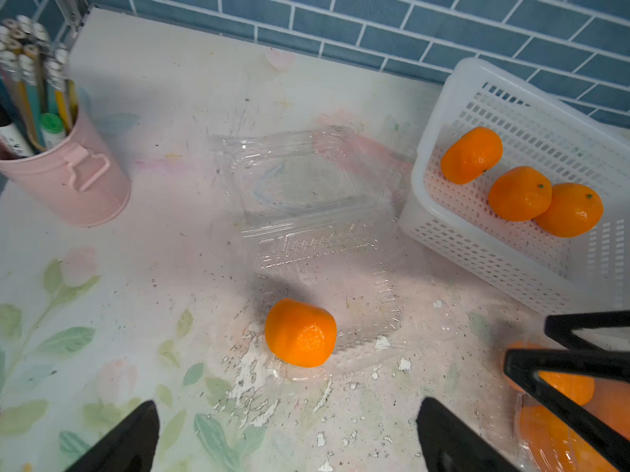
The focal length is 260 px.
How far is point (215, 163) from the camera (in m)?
0.378
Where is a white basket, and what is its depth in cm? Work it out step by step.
Pixel: (532, 114)
Edge pixels: (512, 297), (593, 120)
Span in pixels = √((593 − 512)² + (297 − 120)²) = 195 px
Physical span ≈ 25.5 cm
Distance = focal length × physical span / span in pixels = 260 × 25.5 / 195 = 34.0 cm
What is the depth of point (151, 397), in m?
0.277
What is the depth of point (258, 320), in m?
0.318
